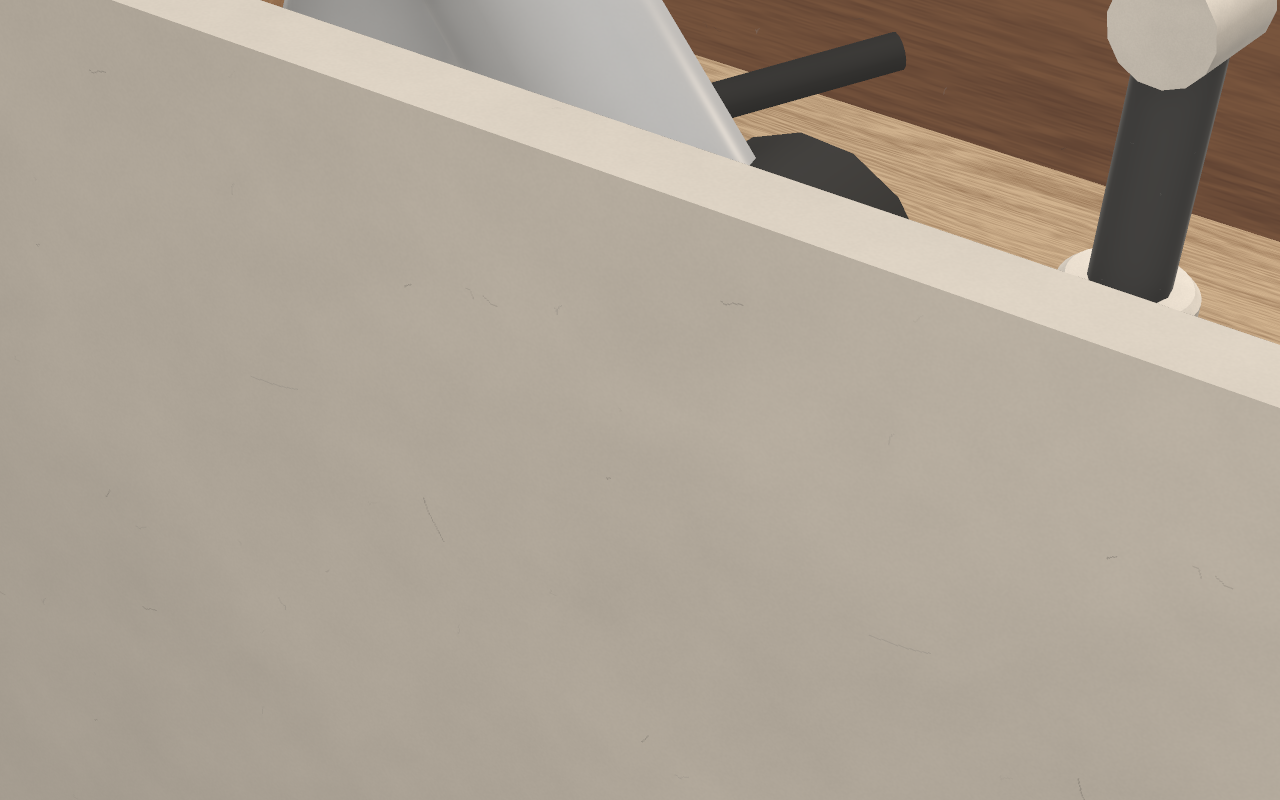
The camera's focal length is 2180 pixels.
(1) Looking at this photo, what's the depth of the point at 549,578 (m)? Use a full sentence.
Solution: From where the picture was taken, the point at 549,578 is about 0.517 metres away.
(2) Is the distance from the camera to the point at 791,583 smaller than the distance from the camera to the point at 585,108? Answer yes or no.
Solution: yes
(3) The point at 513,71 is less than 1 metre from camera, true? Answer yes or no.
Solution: yes
